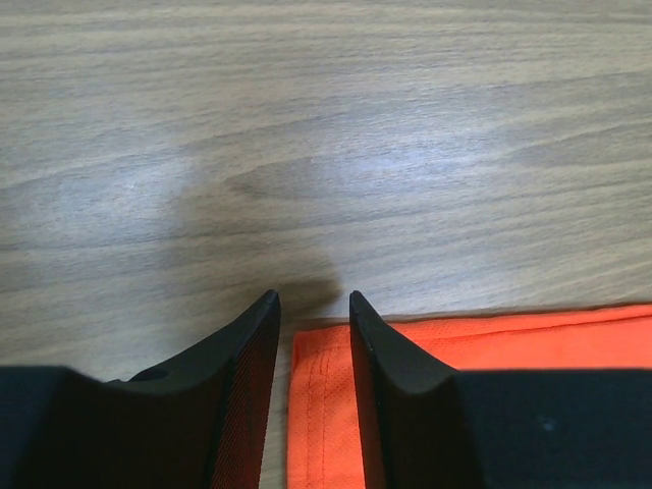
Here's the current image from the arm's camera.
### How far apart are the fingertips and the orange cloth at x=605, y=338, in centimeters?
15.0 cm

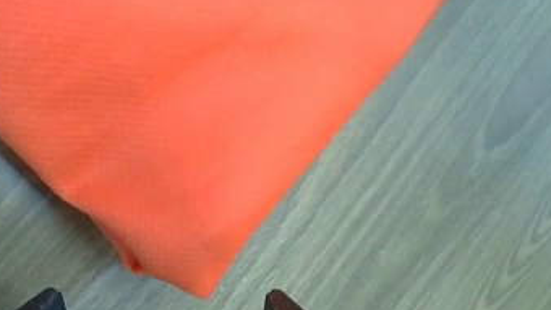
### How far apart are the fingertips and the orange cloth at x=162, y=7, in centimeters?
6.9 cm

